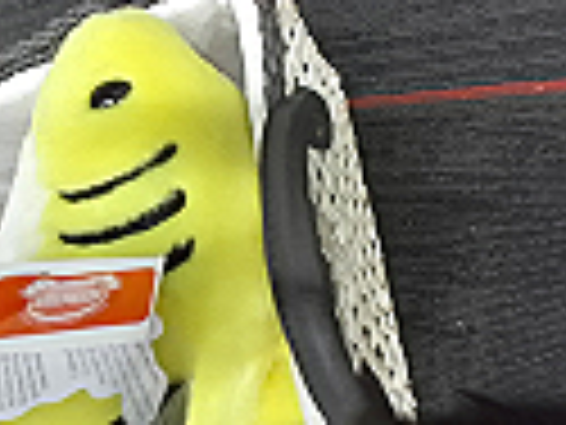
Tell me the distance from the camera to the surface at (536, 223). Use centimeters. 27.1 cm
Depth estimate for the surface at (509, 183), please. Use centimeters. 27.7 cm
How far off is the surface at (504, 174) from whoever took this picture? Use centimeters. 27.8 cm
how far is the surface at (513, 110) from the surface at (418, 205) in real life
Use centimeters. 8.6 cm
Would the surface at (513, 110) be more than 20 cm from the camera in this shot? yes
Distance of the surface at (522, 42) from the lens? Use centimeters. 27.6 cm
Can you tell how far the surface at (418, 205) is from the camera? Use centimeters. 29.6 cm
